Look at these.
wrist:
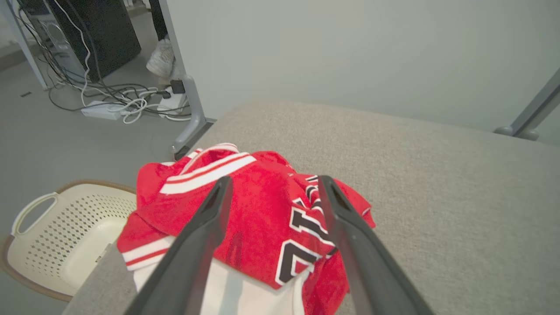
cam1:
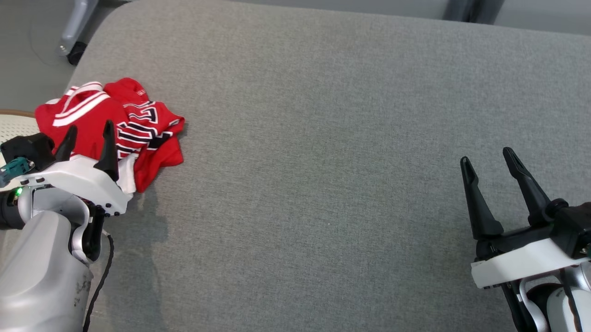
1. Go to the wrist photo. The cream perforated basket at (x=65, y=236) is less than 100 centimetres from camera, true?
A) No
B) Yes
B) Yes
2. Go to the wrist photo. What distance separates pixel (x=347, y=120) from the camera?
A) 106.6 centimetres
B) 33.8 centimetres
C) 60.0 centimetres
B) 33.8 centimetres
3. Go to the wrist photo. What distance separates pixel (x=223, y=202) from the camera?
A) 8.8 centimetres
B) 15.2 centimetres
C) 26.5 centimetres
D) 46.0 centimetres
A) 8.8 centimetres
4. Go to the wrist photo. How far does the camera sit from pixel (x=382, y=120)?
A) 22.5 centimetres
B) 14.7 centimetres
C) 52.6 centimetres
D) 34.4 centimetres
D) 34.4 centimetres
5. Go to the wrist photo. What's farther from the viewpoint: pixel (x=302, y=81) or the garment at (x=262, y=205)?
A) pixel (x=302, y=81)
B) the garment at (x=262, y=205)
A) pixel (x=302, y=81)
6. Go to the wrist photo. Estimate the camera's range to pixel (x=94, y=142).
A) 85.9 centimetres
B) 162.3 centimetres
A) 85.9 centimetres
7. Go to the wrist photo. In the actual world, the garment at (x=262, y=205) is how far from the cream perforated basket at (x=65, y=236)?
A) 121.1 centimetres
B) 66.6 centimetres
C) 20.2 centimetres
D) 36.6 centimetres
B) 66.6 centimetres
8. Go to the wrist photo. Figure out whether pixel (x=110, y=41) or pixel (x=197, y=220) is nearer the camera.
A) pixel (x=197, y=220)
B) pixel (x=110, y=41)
A) pixel (x=197, y=220)
